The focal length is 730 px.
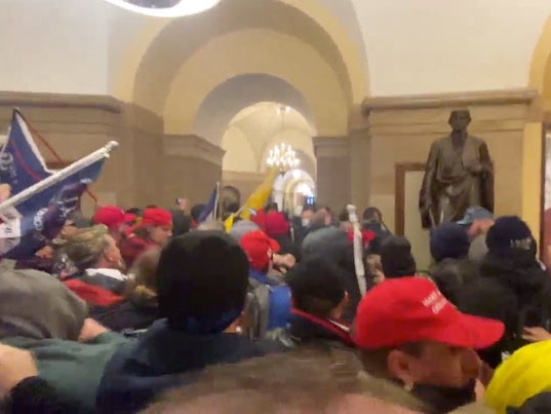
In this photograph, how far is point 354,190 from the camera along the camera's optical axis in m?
10.9

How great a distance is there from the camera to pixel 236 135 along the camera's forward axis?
82.5 feet

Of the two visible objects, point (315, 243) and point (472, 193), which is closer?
point (315, 243)

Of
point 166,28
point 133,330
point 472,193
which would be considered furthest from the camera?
point 166,28

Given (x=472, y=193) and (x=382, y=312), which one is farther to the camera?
(x=472, y=193)

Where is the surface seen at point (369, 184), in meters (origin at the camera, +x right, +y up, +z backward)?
(1.31, 0.31, -10.01)

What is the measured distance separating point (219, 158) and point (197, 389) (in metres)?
13.8

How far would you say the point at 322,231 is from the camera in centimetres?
424

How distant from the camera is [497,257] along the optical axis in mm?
3019

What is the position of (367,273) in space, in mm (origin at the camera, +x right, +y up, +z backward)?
(506, -366, -3968)

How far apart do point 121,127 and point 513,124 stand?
18.8ft

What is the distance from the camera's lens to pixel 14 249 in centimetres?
266

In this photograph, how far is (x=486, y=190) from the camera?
25.5 feet

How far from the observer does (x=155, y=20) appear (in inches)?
440

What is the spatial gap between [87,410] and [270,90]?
12852 millimetres

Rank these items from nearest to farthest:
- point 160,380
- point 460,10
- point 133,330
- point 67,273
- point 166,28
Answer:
point 160,380 < point 133,330 < point 67,273 < point 460,10 < point 166,28

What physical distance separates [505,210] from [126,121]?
5.72 metres

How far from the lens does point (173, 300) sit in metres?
1.88

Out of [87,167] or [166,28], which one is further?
[166,28]

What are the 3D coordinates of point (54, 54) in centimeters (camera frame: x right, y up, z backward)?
(-319, 220, -1069)

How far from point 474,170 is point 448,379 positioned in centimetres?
614

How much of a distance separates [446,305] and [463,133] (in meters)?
6.22

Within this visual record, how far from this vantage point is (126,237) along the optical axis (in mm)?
4424
